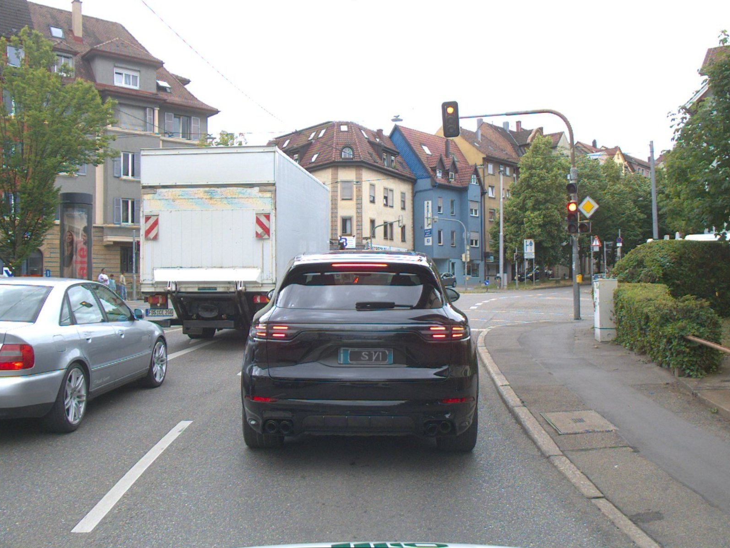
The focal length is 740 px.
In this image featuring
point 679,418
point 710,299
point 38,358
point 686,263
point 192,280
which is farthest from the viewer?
point 686,263

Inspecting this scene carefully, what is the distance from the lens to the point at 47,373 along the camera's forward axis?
6267 mm

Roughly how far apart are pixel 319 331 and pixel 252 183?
807 cm

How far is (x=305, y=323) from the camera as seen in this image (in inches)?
221

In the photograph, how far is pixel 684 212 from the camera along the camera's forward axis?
55.7ft

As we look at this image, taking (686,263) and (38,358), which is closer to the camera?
(38,358)

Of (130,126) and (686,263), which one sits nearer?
(686,263)

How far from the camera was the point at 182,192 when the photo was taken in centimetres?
1327

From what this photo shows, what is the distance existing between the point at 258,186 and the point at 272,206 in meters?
0.46

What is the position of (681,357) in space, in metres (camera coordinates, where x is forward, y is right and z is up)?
(8.71, 3.71, -0.93)

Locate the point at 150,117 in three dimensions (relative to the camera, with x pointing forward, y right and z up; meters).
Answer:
(54.43, -15.98, 11.08)

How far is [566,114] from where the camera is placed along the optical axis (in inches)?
796

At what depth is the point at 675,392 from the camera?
8.14 m

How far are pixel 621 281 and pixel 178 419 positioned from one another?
856 centimetres

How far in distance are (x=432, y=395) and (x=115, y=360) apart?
3759 mm

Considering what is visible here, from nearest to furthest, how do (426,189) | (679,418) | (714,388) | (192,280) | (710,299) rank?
(679,418)
(714,388)
(710,299)
(192,280)
(426,189)

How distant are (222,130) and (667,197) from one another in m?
41.0

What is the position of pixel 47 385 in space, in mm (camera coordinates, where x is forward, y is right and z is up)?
(6255, -2714, -911)

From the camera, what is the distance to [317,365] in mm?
5634

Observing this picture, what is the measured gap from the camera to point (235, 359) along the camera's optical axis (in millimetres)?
12218

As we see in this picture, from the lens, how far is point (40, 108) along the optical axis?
27.1 m

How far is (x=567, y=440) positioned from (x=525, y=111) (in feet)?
52.6
